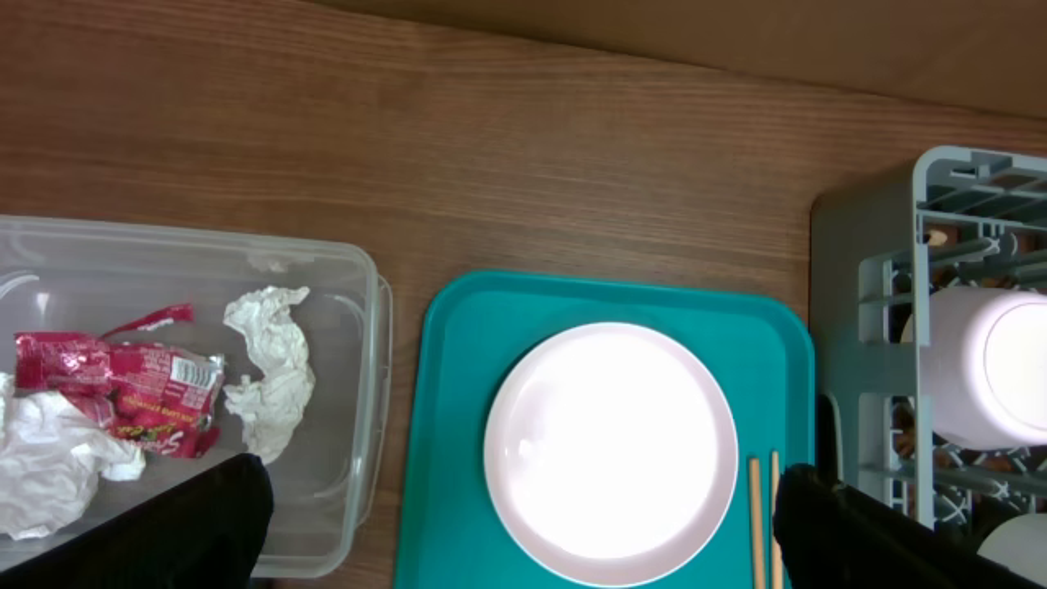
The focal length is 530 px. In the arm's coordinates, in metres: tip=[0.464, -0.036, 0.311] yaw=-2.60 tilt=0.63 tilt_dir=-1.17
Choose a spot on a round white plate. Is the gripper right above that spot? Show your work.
Round white plate: pixel (612, 440)
Spot straight below the gripper: (481, 408)
Gap right in the image ≈ 0.099 m
Gap up in the image ≈ -0.023 m
Image right, in the arm's axes = (cos(yaw), sin(yaw)) = (cos(-2.60), sin(-2.60)) = (-0.857, -0.516)
Image up, in the arm's axes = (-sin(yaw), cos(yaw)) = (0.516, -0.857)
Move = gap right × image right + gap up × image up = 0.099 × (-0.857, -0.516) + (-0.023) × (0.516, -0.857) = (-0.097, -0.031) m
Goal = tip + move = (0.464, -0.036) + (-0.097, -0.031) = (0.367, -0.067) m
Distance to move = √((-0.097)² + (-0.031)²) = 0.102 m
Lined up (within 0.02 m)? 0.102 ≥ 0.02, so no
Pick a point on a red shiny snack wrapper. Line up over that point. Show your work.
Red shiny snack wrapper: pixel (143, 386)
Spot straight below the gripper: (481, 408)
Gap right in the image ≈ -0.235 m
Gap up in the image ≈ 0.013 m
Image right, in the arm's axes = (cos(yaw), sin(yaw)) = (cos(-2.60), sin(-2.60)) = (-0.857, -0.516)
Image up, in the arm's axes = (-sin(yaw), cos(yaw)) = (0.516, -0.857)
Move = gap right × image right + gap up × image up = -0.235 × (-0.857, -0.516) + 0.013 × (0.516, -0.857) = (0.208, 0.110) m
Goal = tip + move = (0.464, -0.036) + (0.208, 0.110) = (0.672, 0.074) m
Distance to move = √(0.208² + 0.110²) = 0.235 m
Lined up before the move (within 0.02 m)? 0.235 ≥ 0.02, so no
